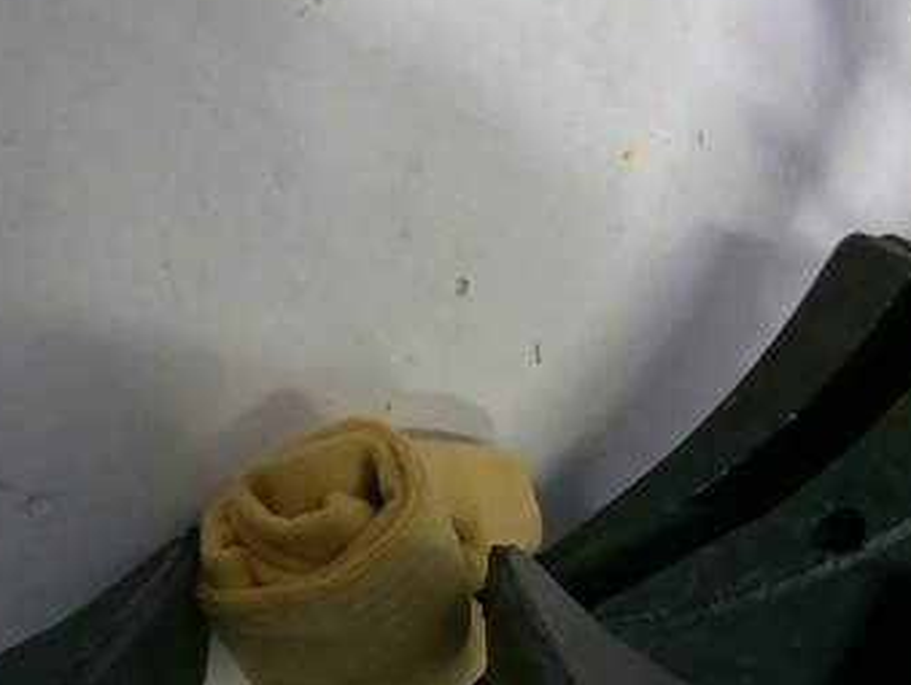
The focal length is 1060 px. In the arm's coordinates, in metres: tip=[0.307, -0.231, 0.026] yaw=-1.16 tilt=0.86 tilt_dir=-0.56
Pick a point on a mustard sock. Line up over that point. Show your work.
Mustard sock: at (346, 551)
Where the gripper would land: (269, 518)
Error right in the picture ≈ -0.005 m, ignoring height (the point only appears right of the landing spot because of the viewpoint)
Error up in the picture ≈ 0.006 m, ignoring height (the point only appears below the landing spot because of the viewpoint)
Picture right, in the arm's axes = (cos(yaw), sin(yaw)) = (cos(-1.16), sin(-1.16)) = (0.399, -0.917)
Picture up, in the arm's axes = (-sin(yaw), cos(yaw)) = (0.917, 0.399)
Move = error right × picture right + error up × picture up = -0.005 × (0.399, -0.917) + 0.006 × (0.917, 0.399) = (0.004, 0.007) m
Goal = tip + move = (0.307, -0.231) + (0.004, 0.007) = (0.311, -0.224) m
Length of the move = √(0.004² + 0.007²) = 0.008 m
Lined up before moving (within 0.02 m)? 0.008 < 0.02, so yes
